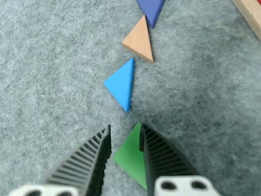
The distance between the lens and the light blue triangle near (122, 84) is 16.1 cm.
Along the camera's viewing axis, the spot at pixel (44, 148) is 17.8 cm out.
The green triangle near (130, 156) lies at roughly 13.9 cm from the camera.
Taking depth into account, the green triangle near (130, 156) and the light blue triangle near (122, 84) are 6.1 cm apart.
